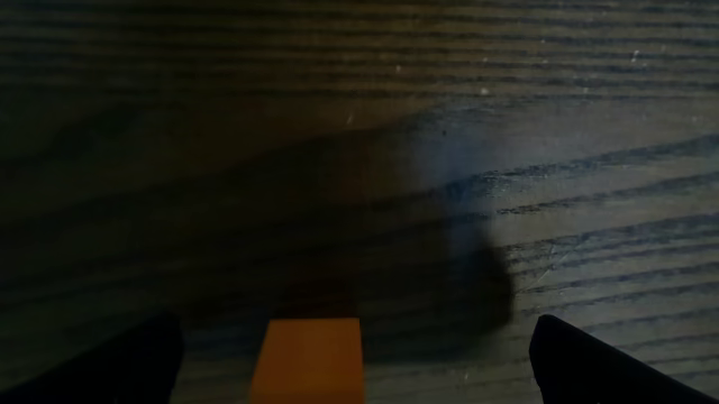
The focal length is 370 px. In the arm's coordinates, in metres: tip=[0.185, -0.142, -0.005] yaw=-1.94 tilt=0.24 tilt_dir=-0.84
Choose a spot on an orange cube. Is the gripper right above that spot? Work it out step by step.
Orange cube: pixel (310, 361)
Going straight down, the gripper lands at: (352, 337)
Gap right in the image ≈ -0.011 m
Gap up in the image ≈ 0.000 m
Image right, in the arm's axes = (cos(yaw), sin(yaw)) = (cos(-1.94), sin(-1.94)) = (-0.361, -0.933)
Image up, in the arm's axes = (-sin(yaw), cos(yaw)) = (0.933, -0.361)
Move = gap right × image right + gap up × image up = -0.011 × (-0.361, -0.933) + 0.000 × (0.933, -0.361) = (0.004, 0.010) m
New position = tip + move = (0.185, -0.142) + (0.004, 0.010) = (0.189, -0.132) m
Length of the move = √(0.004² + 0.010²) = 0.011 m
Lined up (within 0.02 m)? 0.011 < 0.02, so yes
